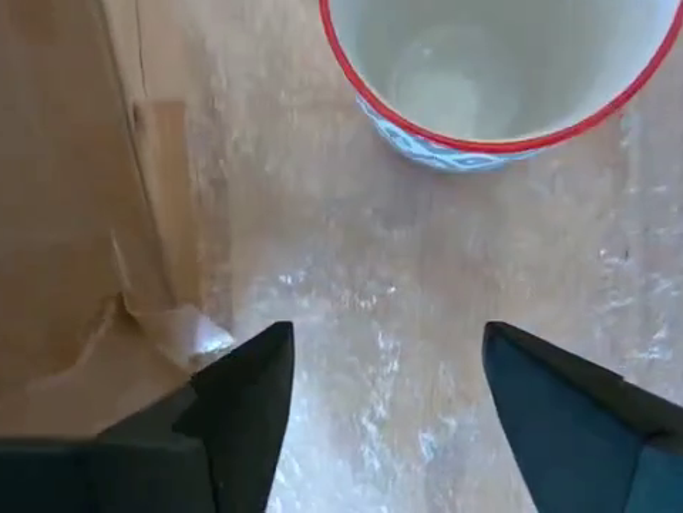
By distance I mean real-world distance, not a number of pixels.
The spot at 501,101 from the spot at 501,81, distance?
0.9 cm.
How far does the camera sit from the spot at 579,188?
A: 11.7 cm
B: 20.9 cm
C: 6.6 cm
B
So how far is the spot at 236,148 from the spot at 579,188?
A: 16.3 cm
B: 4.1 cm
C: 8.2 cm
A
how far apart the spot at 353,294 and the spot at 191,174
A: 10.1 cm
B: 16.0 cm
A
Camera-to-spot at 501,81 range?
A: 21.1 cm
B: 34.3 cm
A
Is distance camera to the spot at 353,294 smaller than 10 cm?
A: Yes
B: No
B
